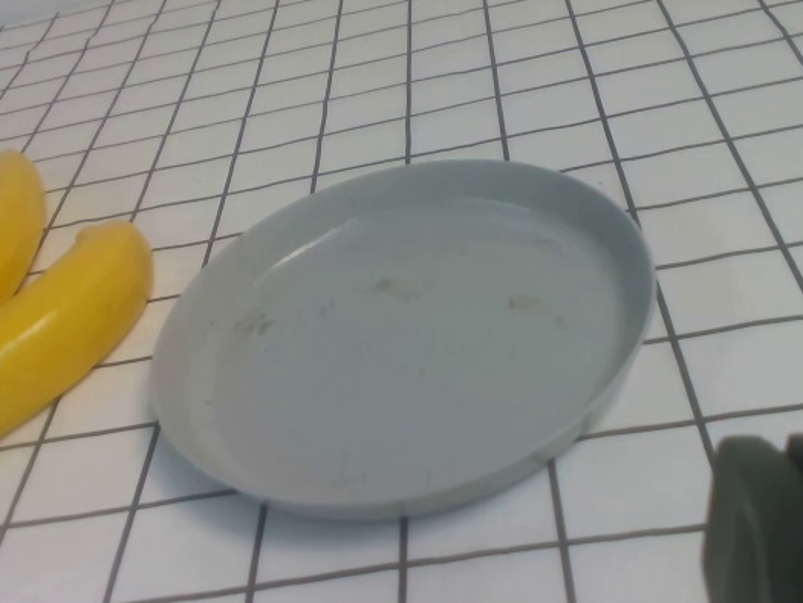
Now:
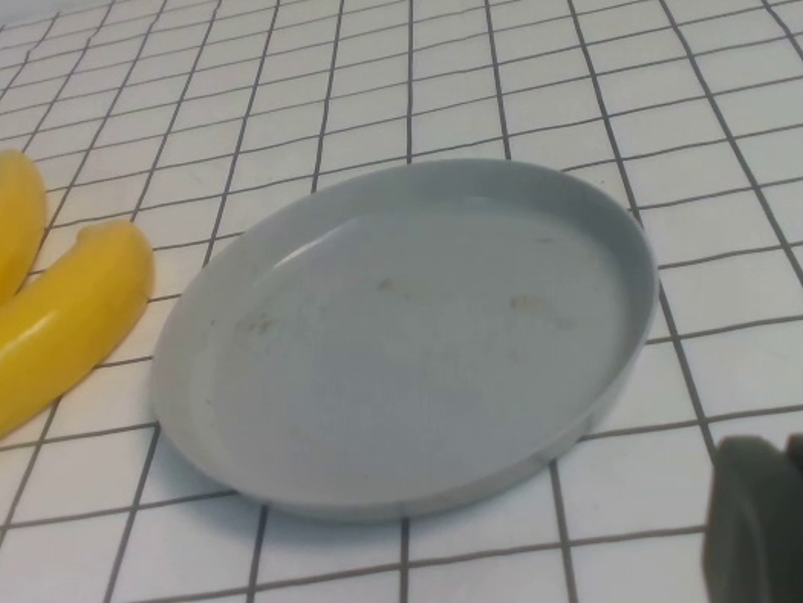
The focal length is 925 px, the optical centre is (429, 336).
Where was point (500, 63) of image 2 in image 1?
[499, 64]
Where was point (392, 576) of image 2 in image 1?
[391, 575]
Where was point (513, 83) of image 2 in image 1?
[511, 84]
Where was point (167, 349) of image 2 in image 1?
[166, 349]
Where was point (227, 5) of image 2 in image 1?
[226, 6]
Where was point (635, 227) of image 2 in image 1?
[633, 228]
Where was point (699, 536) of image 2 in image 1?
[699, 535]
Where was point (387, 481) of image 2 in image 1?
[386, 480]
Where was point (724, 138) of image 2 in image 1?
[721, 139]
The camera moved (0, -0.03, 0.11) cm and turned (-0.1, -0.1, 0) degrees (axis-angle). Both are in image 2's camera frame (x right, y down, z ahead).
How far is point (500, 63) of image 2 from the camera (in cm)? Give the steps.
Match in image 1: (499, 64)
Lens distortion: small
Corrected for the turn = (499, 64) rotated by (0.1, 0.1, 0) degrees = (501, 62)
Parallax in x = 501 - 500 = 1 px, too small to triangulate
Depth ~ 51.4 cm
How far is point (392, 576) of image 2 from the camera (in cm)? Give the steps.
Match in image 1: (391, 575)
Lens distortion: small
Corrected for the turn = (391, 575) rotated by (0.1, 0.1, 0) degrees = (393, 573)
Parallax in y = 573 - 576 = -3 px, too small to triangulate
Depth ~ 28.2 cm
